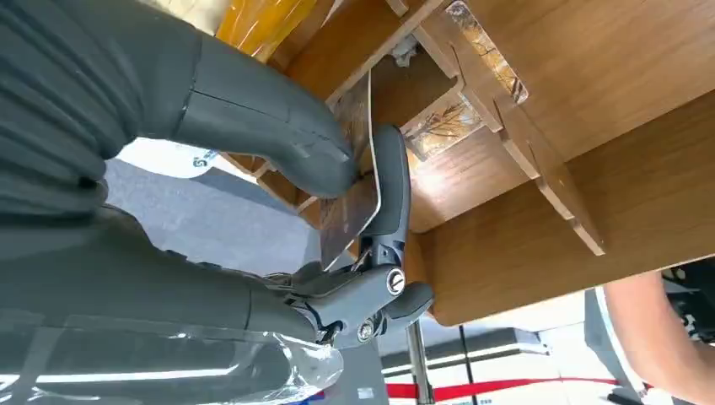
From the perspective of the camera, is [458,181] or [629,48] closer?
[629,48]

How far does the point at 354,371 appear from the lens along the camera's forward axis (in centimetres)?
113.2

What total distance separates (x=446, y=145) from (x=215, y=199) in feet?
5.203

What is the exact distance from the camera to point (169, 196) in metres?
1.571

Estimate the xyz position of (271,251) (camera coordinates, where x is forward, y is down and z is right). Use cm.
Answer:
(212.3, 27.2, -50.6)

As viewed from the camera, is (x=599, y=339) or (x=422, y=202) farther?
(x=599, y=339)

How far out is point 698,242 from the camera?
0.140 meters

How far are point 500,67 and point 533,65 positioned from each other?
1.4 cm

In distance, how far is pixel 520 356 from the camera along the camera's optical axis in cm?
426.9

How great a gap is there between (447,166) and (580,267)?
84 millimetres

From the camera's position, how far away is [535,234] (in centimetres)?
19.2

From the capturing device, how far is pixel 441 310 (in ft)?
0.692

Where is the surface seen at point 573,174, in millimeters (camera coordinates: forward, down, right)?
(189, -16, 112)

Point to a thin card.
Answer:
(350, 203)

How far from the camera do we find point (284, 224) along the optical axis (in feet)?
6.121

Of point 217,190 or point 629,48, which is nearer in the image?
point 629,48

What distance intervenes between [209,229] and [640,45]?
74.90 inches

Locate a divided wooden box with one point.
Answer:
(523, 143)

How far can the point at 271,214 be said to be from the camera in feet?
5.841
